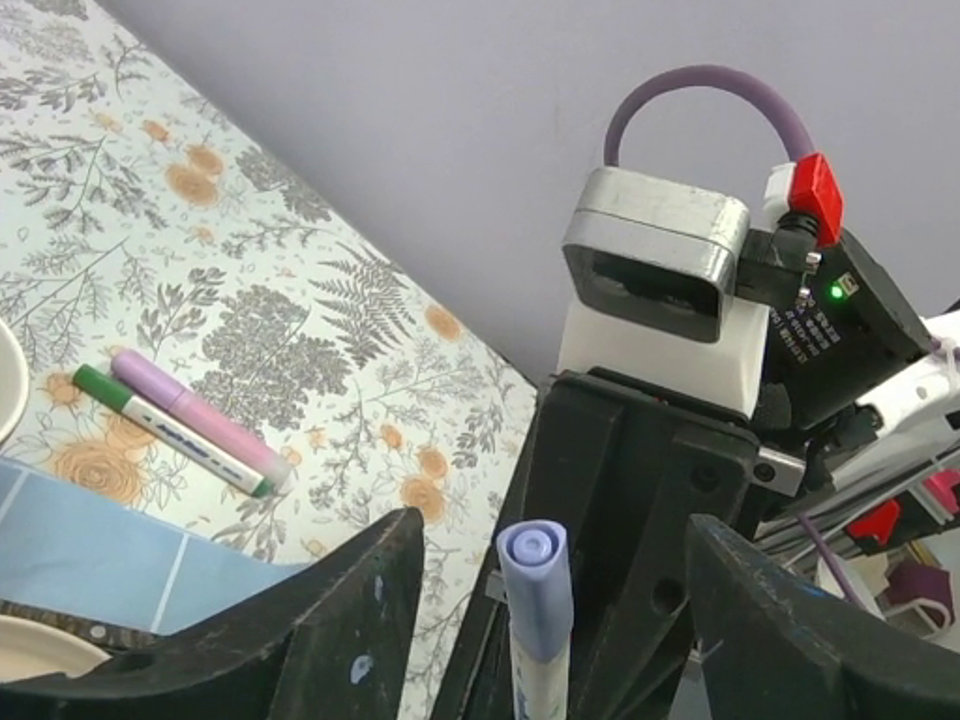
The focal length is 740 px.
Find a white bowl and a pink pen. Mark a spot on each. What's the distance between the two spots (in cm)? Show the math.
White bowl: at (4, 355), depth ≈ 31.1 cm
Pink pen: at (134, 370), depth ≈ 41.8 cm
Difference in the image plane ≈ 0.7 cm
Depth difference = 41.8 - 31.1 = 10.7 cm
Total distance = sqrt(difference in the image plane^2 + depth difference^2) = sqrt(0.7^2 + 10.7^2) = 10.7 cm
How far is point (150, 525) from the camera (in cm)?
39.4
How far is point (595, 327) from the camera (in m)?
0.21
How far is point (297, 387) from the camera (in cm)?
52.5
